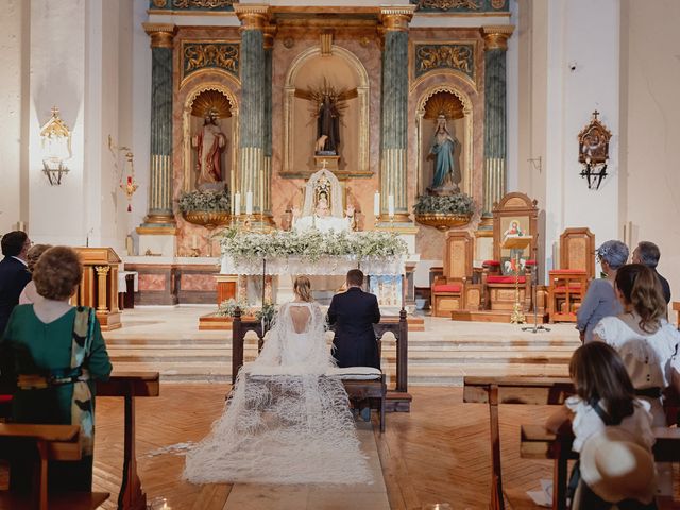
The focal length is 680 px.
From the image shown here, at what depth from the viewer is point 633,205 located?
1113cm

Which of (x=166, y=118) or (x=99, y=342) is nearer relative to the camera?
(x=99, y=342)

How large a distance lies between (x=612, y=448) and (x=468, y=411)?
3745 millimetres

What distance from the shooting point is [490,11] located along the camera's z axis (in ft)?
46.9

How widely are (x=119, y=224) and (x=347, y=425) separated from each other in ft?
31.1

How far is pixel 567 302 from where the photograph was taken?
10.9 metres

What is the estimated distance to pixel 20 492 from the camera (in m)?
3.08

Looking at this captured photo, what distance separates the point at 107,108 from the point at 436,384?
803 centimetres

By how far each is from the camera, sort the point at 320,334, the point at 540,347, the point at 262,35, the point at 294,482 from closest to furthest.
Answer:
the point at 294,482, the point at 320,334, the point at 540,347, the point at 262,35

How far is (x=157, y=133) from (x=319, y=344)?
10182mm

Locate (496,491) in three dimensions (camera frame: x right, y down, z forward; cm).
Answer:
(81, 123, 354)

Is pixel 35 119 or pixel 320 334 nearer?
pixel 320 334

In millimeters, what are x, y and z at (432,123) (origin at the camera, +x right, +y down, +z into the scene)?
(2031, -2866, 14914)

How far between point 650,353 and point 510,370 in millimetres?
4680

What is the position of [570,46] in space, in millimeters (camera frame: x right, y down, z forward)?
(3977, -3610, 11805)

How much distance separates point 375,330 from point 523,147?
8.72 metres

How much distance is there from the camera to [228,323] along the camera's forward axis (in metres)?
9.43

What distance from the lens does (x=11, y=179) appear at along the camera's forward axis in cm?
1074

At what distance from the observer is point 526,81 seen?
13.5m

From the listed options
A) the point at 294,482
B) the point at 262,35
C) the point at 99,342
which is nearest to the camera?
the point at 99,342

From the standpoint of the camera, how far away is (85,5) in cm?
1123

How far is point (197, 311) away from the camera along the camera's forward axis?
12.7m

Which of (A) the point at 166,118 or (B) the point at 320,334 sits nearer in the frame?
(B) the point at 320,334
